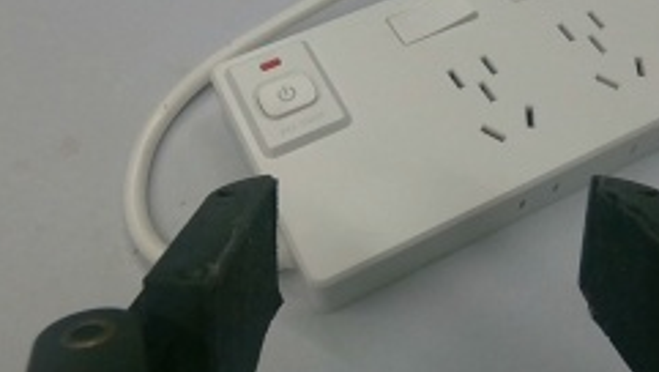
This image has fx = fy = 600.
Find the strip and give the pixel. <537, 80>
